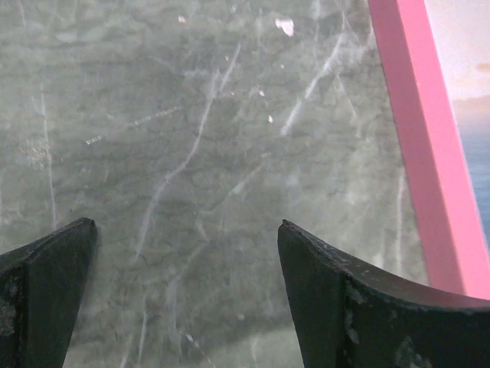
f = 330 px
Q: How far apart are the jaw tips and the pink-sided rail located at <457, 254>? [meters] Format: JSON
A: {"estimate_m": 0.144}
